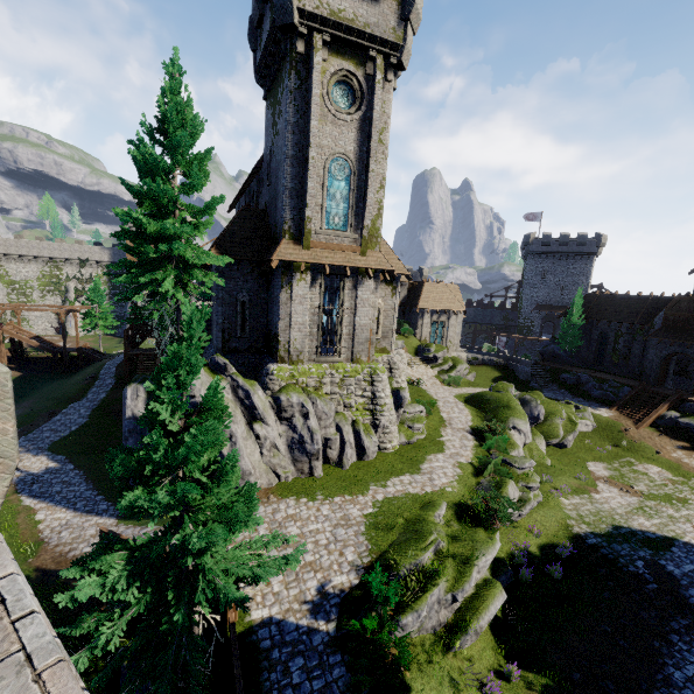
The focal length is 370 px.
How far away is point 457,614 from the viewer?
13.1 m

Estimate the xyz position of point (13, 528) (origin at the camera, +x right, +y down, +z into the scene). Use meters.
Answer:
(-16.32, 8.94, 17.89)

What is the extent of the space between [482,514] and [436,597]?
5214 millimetres

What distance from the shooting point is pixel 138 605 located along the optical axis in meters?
9.40

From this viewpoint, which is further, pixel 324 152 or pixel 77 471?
pixel 77 471

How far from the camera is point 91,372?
39.3 m

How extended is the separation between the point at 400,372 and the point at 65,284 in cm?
6867

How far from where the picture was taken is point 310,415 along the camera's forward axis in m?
19.0

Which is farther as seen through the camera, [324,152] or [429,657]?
[324,152]

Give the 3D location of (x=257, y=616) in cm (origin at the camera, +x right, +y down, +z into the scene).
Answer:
(-293, 883, 1197)

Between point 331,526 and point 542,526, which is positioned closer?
point 331,526

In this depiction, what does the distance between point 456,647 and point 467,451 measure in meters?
12.6

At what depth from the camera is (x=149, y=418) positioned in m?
9.05

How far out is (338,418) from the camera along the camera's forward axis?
21.1m

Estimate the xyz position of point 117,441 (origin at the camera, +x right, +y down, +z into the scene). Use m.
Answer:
(-17.29, 7.17, 27.75)

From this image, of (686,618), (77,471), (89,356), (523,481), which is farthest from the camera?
(89,356)

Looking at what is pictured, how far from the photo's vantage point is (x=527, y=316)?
65478 mm

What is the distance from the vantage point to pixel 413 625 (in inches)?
449

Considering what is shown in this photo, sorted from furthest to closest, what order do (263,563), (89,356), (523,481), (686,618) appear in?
(89,356)
(523,481)
(686,618)
(263,563)

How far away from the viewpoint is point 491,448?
24289mm

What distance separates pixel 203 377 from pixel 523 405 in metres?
27.2

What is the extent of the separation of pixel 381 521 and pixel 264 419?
7.29 metres

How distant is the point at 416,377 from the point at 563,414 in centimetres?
1303
